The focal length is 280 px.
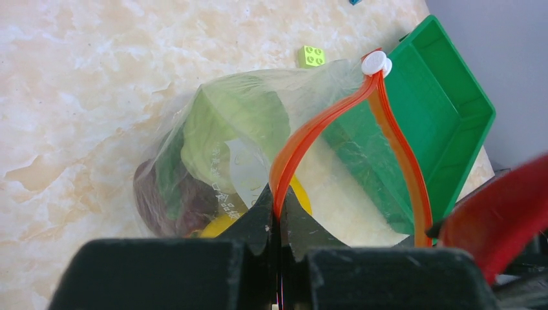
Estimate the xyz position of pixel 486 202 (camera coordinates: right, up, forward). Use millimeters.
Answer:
(72, -16, 96)

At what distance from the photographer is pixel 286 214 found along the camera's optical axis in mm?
100

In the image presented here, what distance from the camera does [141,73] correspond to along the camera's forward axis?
0.316m

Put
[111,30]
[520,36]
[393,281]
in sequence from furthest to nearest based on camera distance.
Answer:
[520,36] → [111,30] → [393,281]

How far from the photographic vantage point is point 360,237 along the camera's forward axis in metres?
0.412

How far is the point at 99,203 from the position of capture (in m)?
0.271

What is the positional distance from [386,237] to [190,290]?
0.457 metres

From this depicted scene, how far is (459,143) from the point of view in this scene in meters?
0.552

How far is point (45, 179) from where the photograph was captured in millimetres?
255

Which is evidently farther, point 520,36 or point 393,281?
point 520,36

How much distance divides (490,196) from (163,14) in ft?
1.249

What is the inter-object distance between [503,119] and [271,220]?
772mm

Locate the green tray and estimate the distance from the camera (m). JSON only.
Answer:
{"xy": [452, 110], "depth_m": 0.605}

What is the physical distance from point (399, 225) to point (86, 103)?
0.440 m

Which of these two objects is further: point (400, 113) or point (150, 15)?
point (400, 113)

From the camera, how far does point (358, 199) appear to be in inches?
16.81

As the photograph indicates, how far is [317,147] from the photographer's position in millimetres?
411

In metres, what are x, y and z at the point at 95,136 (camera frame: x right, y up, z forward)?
(-0.186, 0.019, 0.281)
